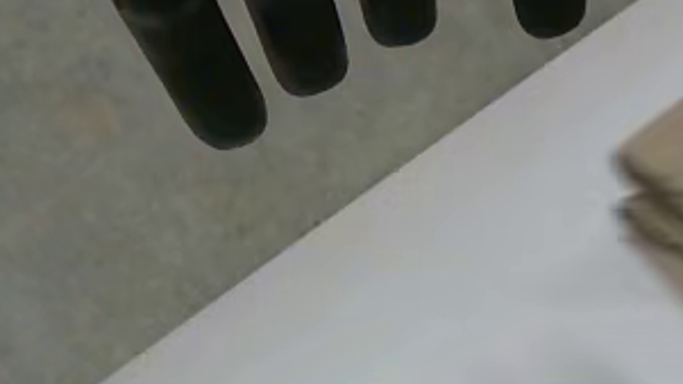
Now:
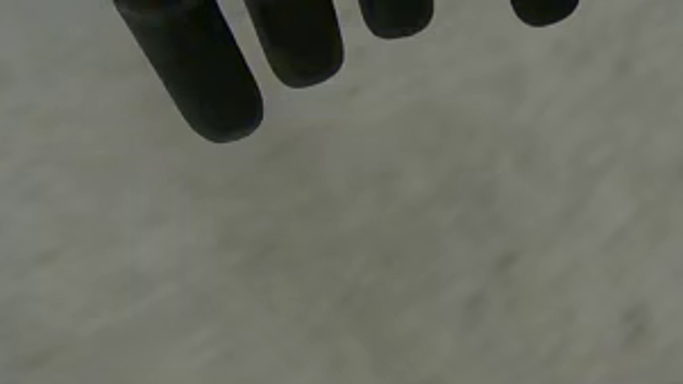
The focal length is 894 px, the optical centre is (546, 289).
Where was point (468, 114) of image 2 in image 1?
out of view
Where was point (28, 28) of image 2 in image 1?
out of view
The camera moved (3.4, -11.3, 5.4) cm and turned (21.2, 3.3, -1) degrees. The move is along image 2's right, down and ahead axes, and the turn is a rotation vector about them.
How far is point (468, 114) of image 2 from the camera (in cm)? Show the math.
Same point in image 1: out of view, so can't triangulate
Estimated depth ~ 68.0 cm
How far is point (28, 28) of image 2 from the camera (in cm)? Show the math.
Same point in image 1: out of view, so can't triangulate
Estimated depth ~ 55.6 cm
